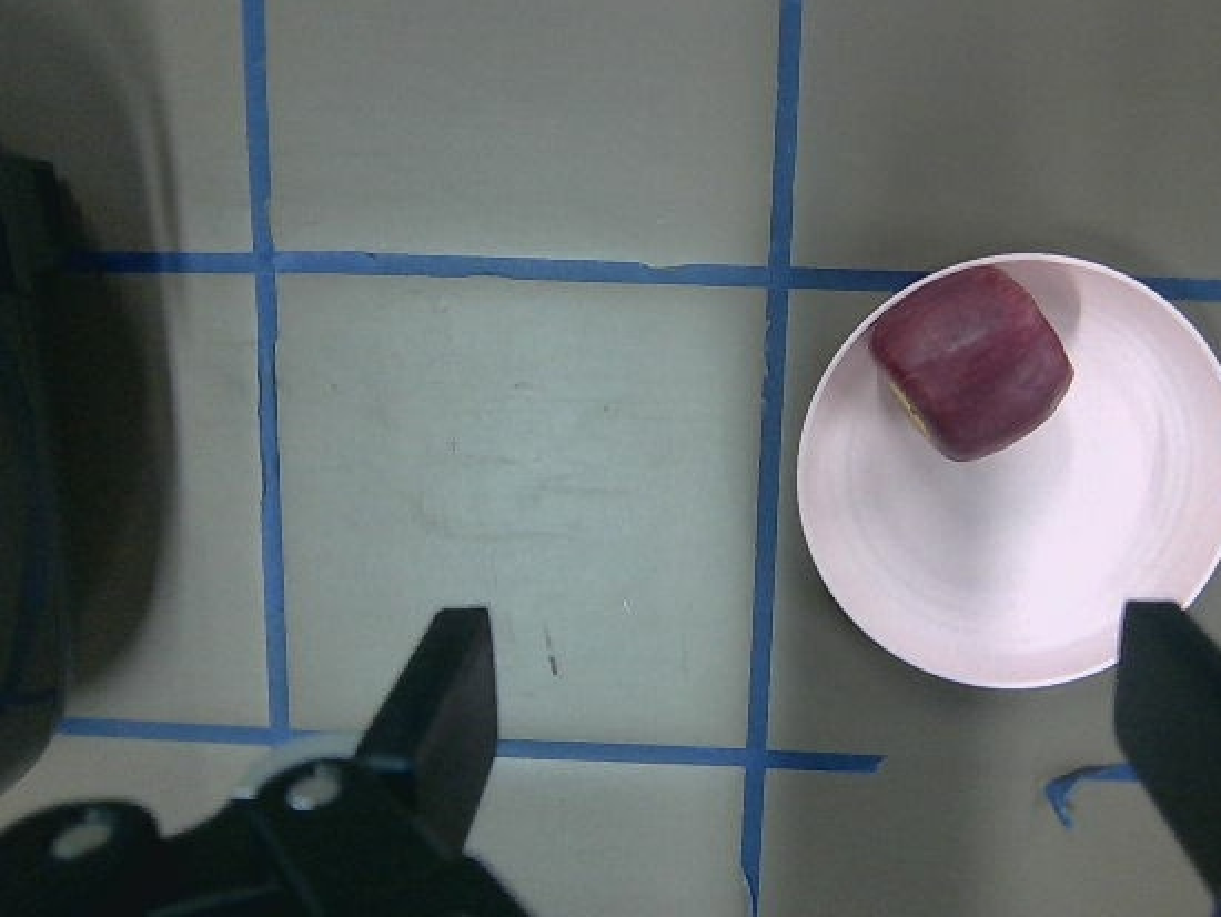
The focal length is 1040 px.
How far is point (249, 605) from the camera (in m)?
0.505
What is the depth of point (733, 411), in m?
0.484
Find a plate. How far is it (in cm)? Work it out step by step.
Location: (989, 571)
Edges: (842, 604), (1195, 330)
Size in pixels = √((1195 - 842)² + (604 - 330)²) = 447 px
Actual size ≈ 19.4 cm
Distance from the camera = focal length × actual size / size in pixels = 1040 × 19.4 / 447 = 45.1 cm
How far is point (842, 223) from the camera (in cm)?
46.9
